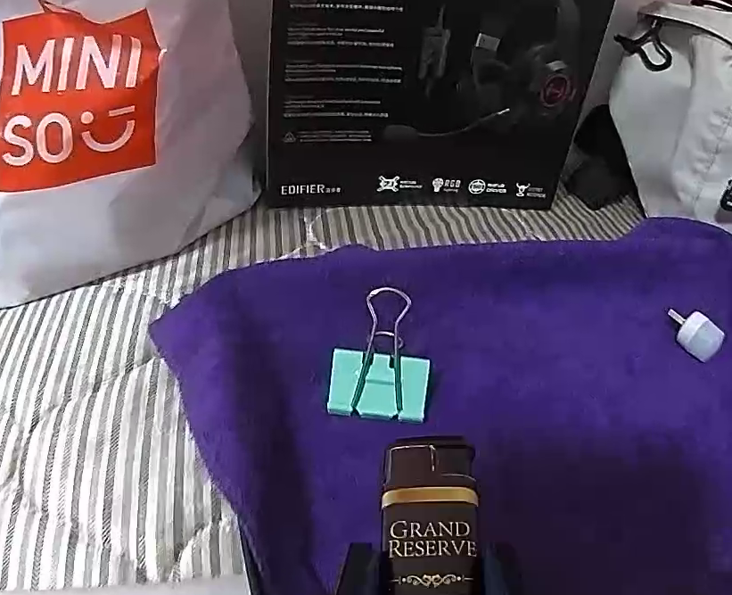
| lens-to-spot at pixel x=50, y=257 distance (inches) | 10.7 |
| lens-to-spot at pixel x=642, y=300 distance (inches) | 12.0 |
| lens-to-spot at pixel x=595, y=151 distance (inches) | 17.5 |
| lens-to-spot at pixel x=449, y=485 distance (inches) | 4.7 |
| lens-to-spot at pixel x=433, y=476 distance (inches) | 4.8 |
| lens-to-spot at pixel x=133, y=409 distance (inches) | 9.3 |
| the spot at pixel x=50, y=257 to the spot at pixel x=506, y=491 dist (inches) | 10.4 |
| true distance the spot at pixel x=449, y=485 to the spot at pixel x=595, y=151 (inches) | 16.2 |
